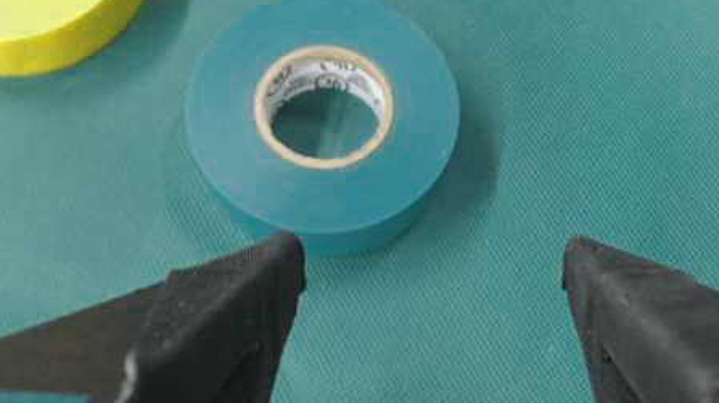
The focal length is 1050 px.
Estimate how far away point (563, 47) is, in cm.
30.9
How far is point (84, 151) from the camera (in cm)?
28.4
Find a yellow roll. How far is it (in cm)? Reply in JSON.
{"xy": [37, 18], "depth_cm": 27.7}
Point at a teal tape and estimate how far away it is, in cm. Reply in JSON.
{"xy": [295, 45], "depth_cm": 28.1}
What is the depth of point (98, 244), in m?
0.274
